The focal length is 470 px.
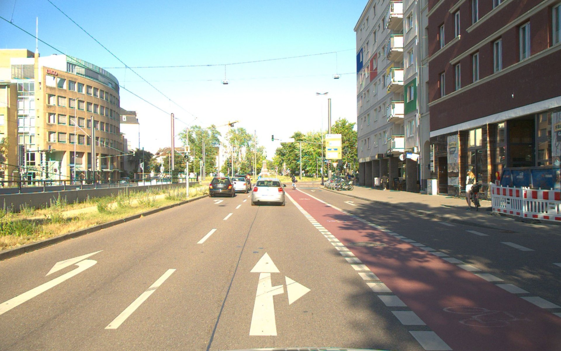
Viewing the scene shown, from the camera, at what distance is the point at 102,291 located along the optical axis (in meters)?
6.12

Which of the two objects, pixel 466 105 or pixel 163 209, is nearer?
pixel 163 209

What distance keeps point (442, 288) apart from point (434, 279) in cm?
56

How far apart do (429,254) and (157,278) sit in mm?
5346

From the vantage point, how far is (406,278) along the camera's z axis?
719cm

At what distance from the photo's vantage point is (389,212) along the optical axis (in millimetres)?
21674

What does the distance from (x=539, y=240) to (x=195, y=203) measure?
1861 centimetres

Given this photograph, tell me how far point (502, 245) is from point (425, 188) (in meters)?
26.5

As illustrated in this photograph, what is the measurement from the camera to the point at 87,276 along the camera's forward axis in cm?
691

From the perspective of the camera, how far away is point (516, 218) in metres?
16.5

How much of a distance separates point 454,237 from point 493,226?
3.62 metres

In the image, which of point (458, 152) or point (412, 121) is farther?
point (412, 121)

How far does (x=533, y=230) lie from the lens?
1415cm

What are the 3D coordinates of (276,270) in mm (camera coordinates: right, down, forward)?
(-133, 1512, 7682)

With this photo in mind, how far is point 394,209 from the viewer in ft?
77.3

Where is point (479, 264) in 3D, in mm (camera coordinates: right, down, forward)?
(3412, 1539, 8285)

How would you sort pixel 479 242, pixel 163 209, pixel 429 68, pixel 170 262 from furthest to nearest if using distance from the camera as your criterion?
1. pixel 429 68
2. pixel 163 209
3. pixel 479 242
4. pixel 170 262

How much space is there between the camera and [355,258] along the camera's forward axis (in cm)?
887

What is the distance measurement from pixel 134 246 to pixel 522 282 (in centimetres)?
727

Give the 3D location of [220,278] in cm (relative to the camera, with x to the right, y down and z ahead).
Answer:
(-95, 150, 701)

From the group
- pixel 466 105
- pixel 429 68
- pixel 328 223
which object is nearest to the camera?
pixel 328 223

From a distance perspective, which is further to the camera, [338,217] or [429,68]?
[429,68]

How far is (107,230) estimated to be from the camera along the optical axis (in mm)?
12544
